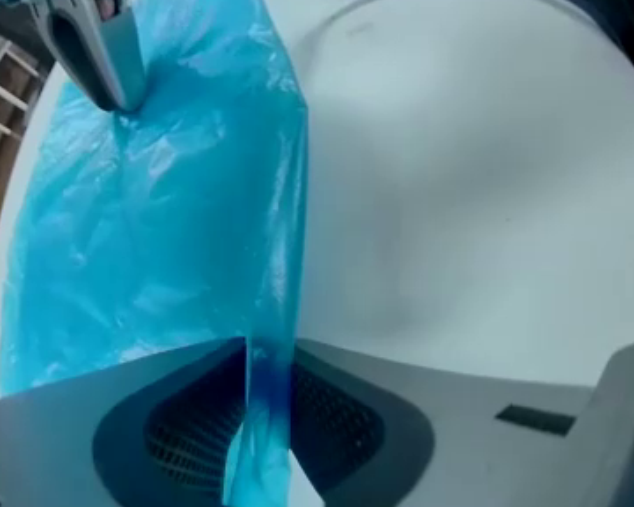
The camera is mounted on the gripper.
nearer the camera, the spot at (162, 50) or the spot at (150, 300) = The spot at (150, 300).
distance between the spot at (157, 88) and the spot at (162, 50) = 3.6 cm.
the spot at (62, 154) camera range = 17.3 cm.
the spot at (213, 324) depth estimate = 12.5 cm.
distance to the spot at (11, 122) minus distance to the spot at (11, 289) = 153.7 cm.
